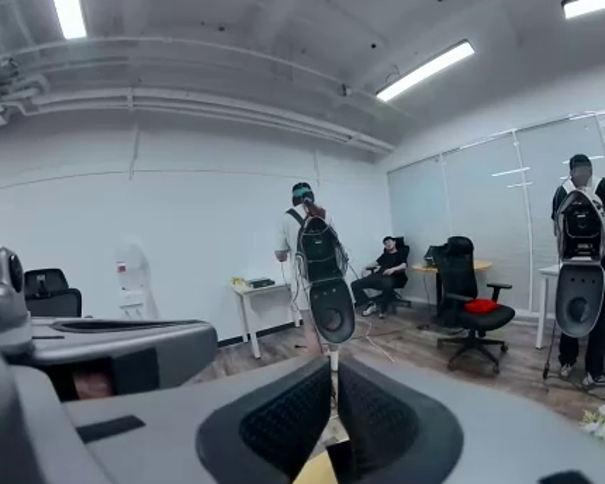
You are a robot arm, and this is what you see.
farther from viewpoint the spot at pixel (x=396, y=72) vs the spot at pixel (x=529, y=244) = The spot at pixel (x=396, y=72)
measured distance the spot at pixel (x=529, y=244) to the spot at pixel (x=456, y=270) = 4 feet
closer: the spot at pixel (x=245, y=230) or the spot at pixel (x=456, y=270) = The spot at pixel (x=456, y=270)
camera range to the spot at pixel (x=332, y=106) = 10 feet
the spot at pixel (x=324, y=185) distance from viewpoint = 10 feet
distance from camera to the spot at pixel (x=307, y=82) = 8 feet
